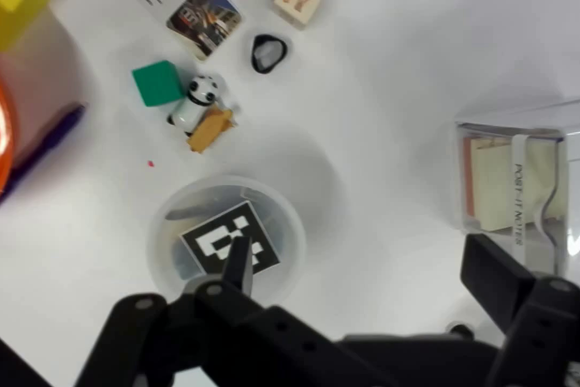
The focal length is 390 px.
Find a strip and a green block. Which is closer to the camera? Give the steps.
Strip: at (519, 201), depth: about 28.1 cm
Green block: at (158, 84), depth: about 31.5 cm
Compare the depths: 28.1 < 31.5
Answer: strip
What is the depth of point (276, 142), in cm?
36.4
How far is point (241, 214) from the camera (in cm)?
30.6
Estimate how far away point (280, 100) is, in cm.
35.5
